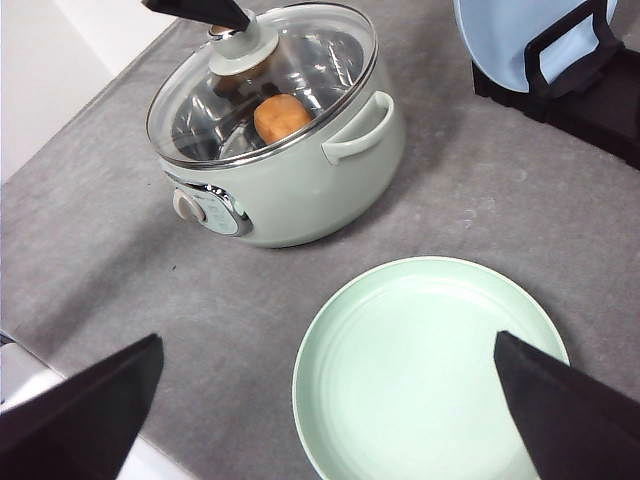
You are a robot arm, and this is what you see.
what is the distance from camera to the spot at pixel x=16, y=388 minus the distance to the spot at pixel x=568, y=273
12.6 cm

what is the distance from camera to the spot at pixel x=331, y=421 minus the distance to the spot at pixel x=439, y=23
-29.2 cm

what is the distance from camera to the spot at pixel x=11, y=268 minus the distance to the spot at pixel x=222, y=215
21.0 cm

